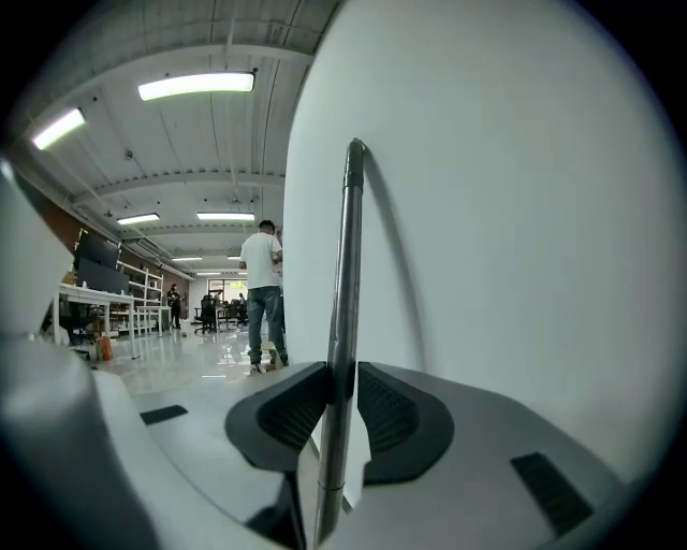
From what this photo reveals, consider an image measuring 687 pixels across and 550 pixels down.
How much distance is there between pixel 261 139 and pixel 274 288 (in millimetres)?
2152

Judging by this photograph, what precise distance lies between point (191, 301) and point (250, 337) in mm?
4185

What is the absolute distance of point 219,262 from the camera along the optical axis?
13.703ft

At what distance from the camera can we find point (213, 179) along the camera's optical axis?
2112mm

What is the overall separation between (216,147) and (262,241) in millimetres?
1865

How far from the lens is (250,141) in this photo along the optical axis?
1.747m

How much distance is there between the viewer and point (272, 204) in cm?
327.9

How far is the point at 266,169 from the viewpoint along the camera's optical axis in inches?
92.11

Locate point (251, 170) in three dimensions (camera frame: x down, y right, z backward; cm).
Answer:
(-189.0, -155.0, -228.7)

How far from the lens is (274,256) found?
1718 millimetres

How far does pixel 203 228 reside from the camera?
3409 mm

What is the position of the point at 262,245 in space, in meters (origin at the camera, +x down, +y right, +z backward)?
(-0.378, -0.877, -1.680)

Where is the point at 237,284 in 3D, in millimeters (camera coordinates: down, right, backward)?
(134, -3040, -4297)

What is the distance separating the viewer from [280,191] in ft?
9.539

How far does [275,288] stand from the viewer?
1710 mm
